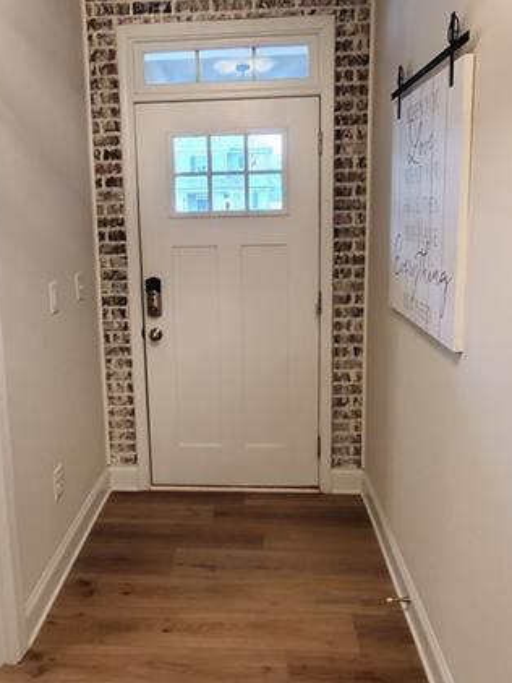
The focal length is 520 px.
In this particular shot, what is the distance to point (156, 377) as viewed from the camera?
9.03ft

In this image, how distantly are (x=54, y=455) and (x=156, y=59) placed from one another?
187 cm

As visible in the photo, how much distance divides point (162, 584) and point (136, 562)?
0.63 feet

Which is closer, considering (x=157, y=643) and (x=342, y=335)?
(x=157, y=643)

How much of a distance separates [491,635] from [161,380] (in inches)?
71.3

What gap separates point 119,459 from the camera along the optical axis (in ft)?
9.41

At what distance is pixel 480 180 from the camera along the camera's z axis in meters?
1.29

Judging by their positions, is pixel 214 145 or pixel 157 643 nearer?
pixel 157 643

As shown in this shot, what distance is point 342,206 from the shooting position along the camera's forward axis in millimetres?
2553

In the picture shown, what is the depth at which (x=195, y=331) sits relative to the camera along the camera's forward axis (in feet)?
8.83

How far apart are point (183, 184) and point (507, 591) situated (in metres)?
2.03

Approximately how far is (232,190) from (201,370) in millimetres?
938

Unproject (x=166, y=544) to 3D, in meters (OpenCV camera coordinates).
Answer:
(-0.42, 0.90, 2.47)

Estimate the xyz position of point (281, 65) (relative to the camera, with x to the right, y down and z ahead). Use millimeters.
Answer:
(117, -1330, 2380)

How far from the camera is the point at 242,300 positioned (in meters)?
2.66

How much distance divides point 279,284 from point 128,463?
126 centimetres

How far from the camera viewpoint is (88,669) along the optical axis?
5.98 feet

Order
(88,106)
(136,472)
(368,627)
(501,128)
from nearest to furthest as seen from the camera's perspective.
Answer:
(501,128) → (368,627) → (88,106) → (136,472)

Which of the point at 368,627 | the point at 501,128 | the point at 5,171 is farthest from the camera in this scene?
the point at 368,627

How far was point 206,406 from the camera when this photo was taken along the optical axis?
2.80m

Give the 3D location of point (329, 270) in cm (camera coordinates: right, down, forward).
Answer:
(36, -37, 261)

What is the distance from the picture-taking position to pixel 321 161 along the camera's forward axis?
2469 mm
